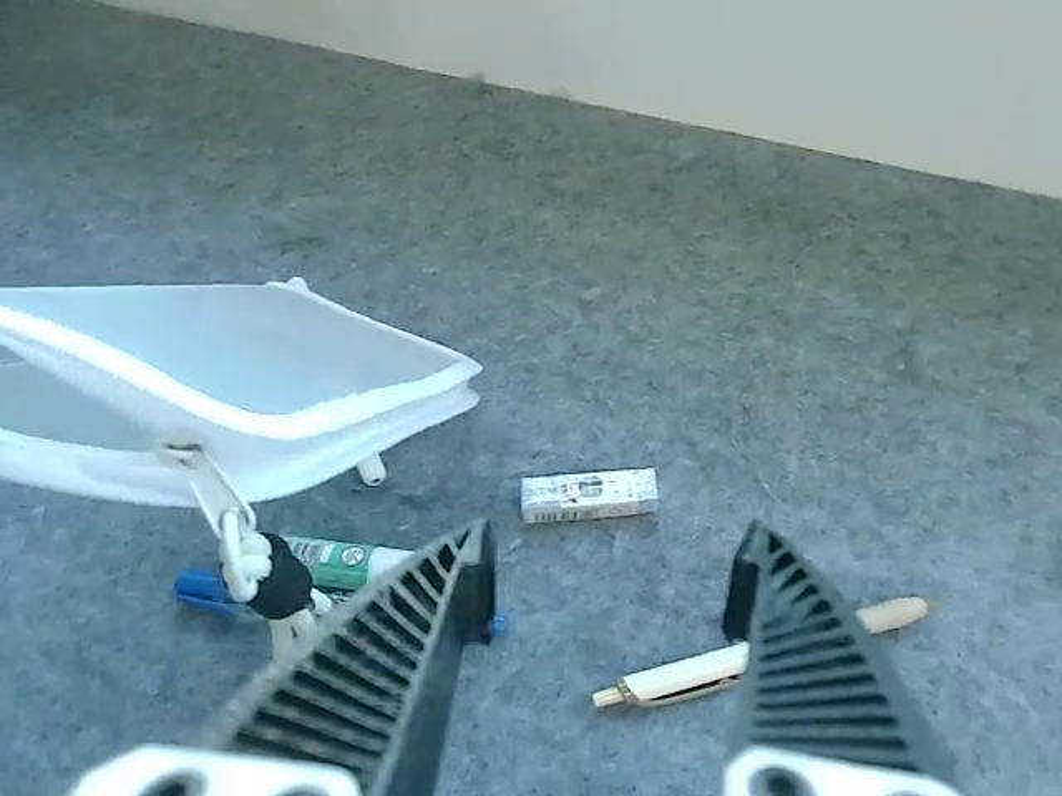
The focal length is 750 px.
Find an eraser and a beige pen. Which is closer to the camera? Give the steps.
Eraser: at (591, 496), depth ~ 32.6 cm
Beige pen: at (689, 674), depth ~ 28.9 cm
Depths: 28.9 < 32.6
Answer: beige pen
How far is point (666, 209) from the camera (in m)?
0.45
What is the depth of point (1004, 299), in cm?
40.4
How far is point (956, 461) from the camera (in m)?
0.35
